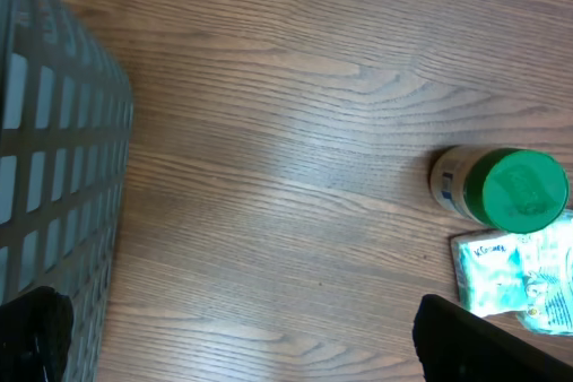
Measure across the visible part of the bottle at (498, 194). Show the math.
Real size ≈ 6.3 cm
Endpoints: (495, 228), (503, 148)
Apparent size = √((503 − 495)² + (228 − 148)²) = 80 px
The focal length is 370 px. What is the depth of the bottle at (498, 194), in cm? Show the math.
Depth = focal length × real size ÷ apparent size = 370 × 6.3 ÷ 80 = 29.1 cm
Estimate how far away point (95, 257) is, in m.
0.290
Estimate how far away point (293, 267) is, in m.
0.381
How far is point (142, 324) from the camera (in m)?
0.395
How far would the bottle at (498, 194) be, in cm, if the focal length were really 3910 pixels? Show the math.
Depth = focal length × real size ÷ apparent size = 3910 × 6.3 ÷ 80 = 307.9 cm
